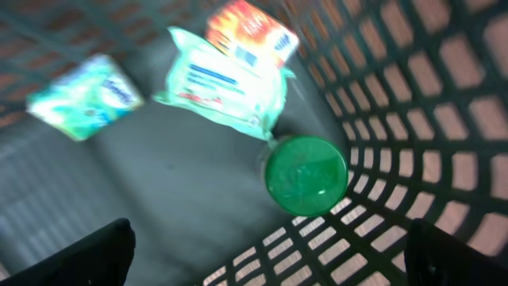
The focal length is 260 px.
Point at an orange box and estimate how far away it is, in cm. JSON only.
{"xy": [253, 29], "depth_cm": 23.8}
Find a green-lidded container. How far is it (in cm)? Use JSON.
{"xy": [305, 175], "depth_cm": 19.6}
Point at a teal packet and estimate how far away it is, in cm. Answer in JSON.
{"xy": [83, 94], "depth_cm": 21.4}
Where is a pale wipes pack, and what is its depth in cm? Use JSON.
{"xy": [226, 83], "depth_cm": 24.6}
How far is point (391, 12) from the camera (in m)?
0.148
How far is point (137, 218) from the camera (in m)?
0.269
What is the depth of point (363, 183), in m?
0.249
